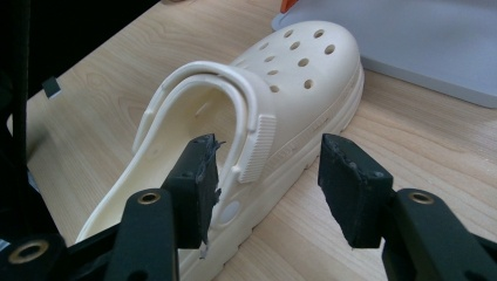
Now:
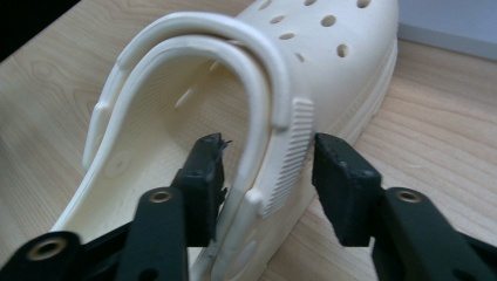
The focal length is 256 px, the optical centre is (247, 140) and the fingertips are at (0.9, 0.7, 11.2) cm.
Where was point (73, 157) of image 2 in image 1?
[116, 148]
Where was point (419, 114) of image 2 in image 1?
[378, 130]
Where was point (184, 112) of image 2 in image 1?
[202, 119]
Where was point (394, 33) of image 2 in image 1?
[355, 71]
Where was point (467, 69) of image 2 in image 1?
[419, 98]
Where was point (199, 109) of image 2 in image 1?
[213, 117]
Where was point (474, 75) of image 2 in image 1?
[424, 103]
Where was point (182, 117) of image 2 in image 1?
[200, 122]
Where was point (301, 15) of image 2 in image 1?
[286, 57]
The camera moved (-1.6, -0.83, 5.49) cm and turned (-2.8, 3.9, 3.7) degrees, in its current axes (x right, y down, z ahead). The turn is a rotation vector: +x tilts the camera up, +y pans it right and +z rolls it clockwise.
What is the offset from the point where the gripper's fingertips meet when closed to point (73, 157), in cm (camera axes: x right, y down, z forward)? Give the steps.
Same point in image 1: (116, 148)
Lens distortion: small
Corrected for the turn = (116, 148) rotated by (2.8, -3.9, -3.7) degrees = (94, 145)
Shift in x = 94 - 73 = 21 px
Pixels from centre = 94 - 247 = -153 px
Depth = (focal length * move right - pixels from centre * move ahead) / shift = (256 * (-1.6) - (-153) * 5.49) / 21 = (-409.6 - (-839.97)) / 21 = 430.37 / 21 = 20.5 cm
Right of the camera ≈ -14.2 cm
Down from the camera ≈ 1.4 cm
From the fingertips = (right, down, depth) - fingertips = (-14.2, 1.4, 20.5) - (0.9, 0.7, 11.2) = (-15.1, 0.7, 9.3) cm
Between the fingers? no
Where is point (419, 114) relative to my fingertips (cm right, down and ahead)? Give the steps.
Same point in image 1: (378, 130)
Lens distortion: small
Corrected for the turn = (378, 130) rotated by (2.8, -3.9, -3.7) degrees = (356, 110)
Shift in x = 356 - 419 = -63 px
Pixels from centre = 356 - 247 = 109 px
Depth = (focal length * move right - pixels from centre * move ahead) / shift = (256 * (-1.6) - 109 * 5.49) / (-63) = (-409.6 - 598.41) / (-63) = -1008.01 / (-63) = 16.0 cm
Right of the camera = (x - centre x) * depth / focal length = (419 - 247) * 16.0 / 256 = 10.8 cm
Down from the camera = (y - centre y) * depth / focal length = (114 - 140) * 16.0 / 256 = -1.6 cm
From the fingertips = (right, down, depth) - fingertips = (10.8, -1.6, 16.0) - (0.9, 0.7, 11.2) = (9.9, -2.3, 4.8) cm
Between the fingers? no
